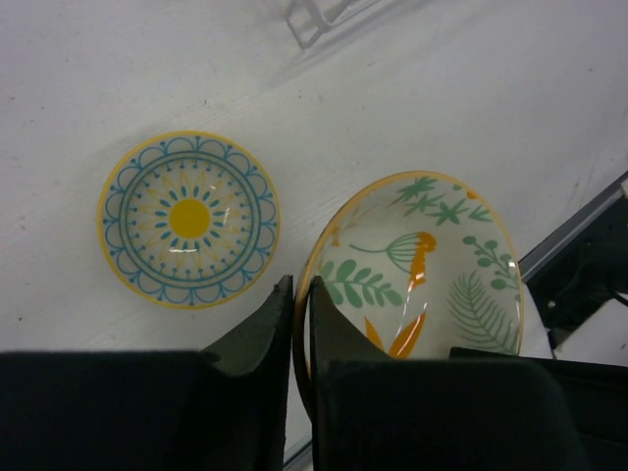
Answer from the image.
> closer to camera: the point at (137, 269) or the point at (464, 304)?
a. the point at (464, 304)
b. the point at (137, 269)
a. the point at (464, 304)
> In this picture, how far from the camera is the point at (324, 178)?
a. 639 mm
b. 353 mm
b. 353 mm
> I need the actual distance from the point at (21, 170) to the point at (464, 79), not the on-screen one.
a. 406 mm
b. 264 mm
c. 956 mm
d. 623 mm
a. 406 mm
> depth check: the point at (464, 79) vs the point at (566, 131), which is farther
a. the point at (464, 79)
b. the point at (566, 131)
b. the point at (566, 131)
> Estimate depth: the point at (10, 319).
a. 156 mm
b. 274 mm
b. 274 mm
